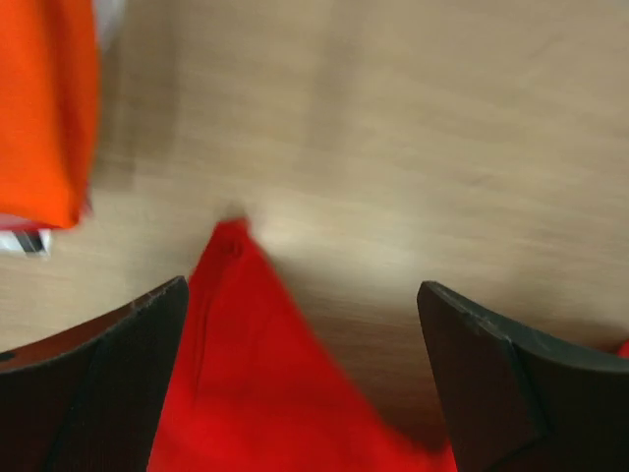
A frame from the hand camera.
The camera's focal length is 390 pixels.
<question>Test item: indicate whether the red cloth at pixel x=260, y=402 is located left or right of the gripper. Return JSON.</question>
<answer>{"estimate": "left"}</answer>
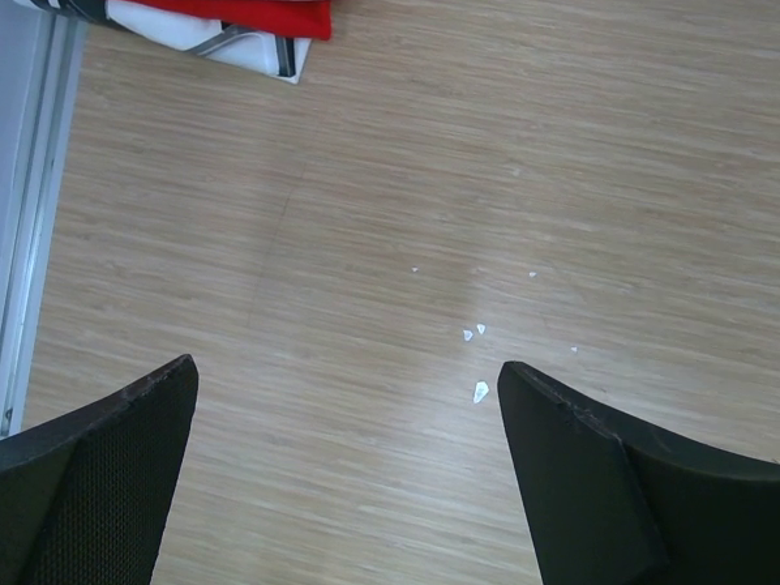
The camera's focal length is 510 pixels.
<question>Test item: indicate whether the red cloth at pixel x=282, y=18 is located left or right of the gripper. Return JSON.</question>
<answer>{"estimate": "left"}</answer>
